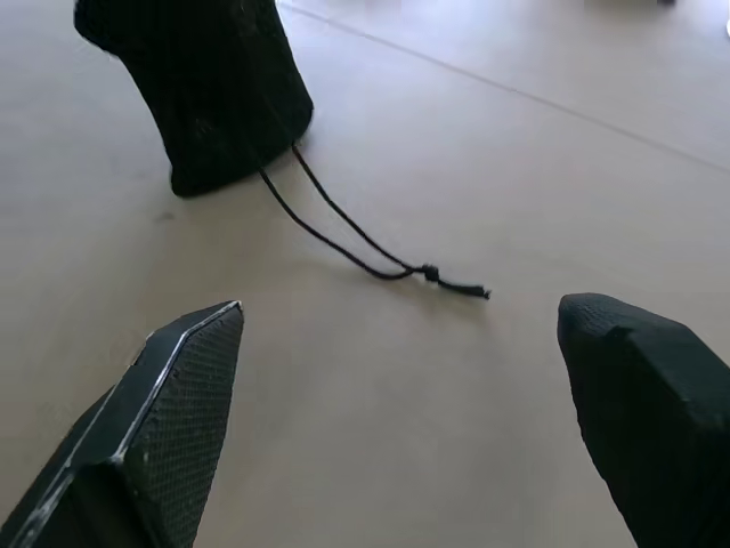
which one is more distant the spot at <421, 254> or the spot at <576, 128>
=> spot at <576, 128>
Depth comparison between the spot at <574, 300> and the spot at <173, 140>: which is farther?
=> spot at <173, 140>
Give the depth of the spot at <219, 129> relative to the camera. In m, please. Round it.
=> 0.21
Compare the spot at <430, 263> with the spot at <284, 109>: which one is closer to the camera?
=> spot at <430, 263>
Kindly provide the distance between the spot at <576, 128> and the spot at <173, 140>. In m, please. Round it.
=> 0.22
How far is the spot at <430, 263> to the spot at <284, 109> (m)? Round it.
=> 0.11
